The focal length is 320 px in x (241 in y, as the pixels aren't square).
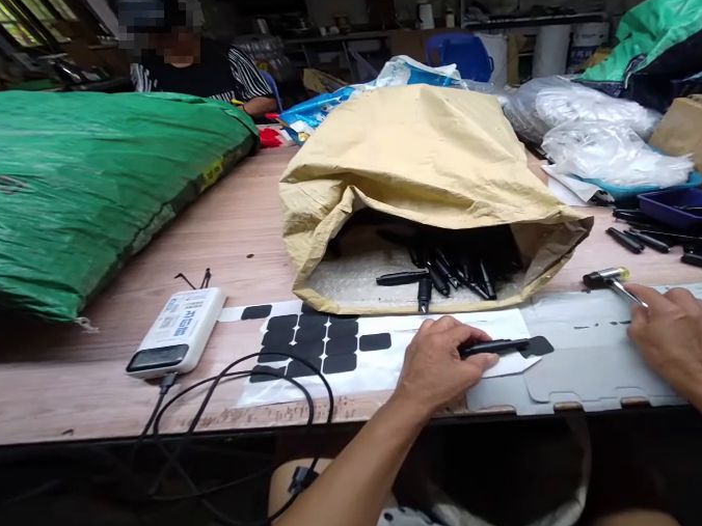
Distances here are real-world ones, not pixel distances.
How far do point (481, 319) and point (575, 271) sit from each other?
0.184m

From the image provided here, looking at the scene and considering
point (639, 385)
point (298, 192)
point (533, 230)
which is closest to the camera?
point (639, 385)

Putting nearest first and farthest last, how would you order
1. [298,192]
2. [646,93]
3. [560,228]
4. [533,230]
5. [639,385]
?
1. [639,385]
2. [560,228]
3. [533,230]
4. [298,192]
5. [646,93]

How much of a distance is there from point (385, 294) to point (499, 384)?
0.678ft

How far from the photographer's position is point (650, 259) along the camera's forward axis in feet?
1.340

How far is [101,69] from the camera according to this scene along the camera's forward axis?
255.9 cm

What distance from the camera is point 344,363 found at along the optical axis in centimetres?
41.7

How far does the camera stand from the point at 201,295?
52.9 centimetres

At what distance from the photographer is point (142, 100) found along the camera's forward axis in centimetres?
70.0

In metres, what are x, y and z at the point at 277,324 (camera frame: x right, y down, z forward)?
(-0.093, 0.109, 0.490)

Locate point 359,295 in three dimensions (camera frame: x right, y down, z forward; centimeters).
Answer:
(1.6, 6.1, 48.5)

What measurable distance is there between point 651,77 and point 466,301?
0.793 meters

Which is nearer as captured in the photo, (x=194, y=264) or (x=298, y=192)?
(x=298, y=192)

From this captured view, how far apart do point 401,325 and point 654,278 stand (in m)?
0.370

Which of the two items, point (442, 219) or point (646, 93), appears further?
point (646, 93)

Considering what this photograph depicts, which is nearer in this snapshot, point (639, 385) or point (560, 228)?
point (639, 385)

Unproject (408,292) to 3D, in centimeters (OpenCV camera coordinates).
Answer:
(8.6, 5.7, 47.3)

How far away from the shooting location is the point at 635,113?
0.544 m

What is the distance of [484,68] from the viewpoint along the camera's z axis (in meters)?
1.978

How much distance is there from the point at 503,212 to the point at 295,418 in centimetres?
37.1

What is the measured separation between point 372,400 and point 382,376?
0.104ft

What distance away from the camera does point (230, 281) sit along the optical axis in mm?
586

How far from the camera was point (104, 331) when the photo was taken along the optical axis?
57.1cm
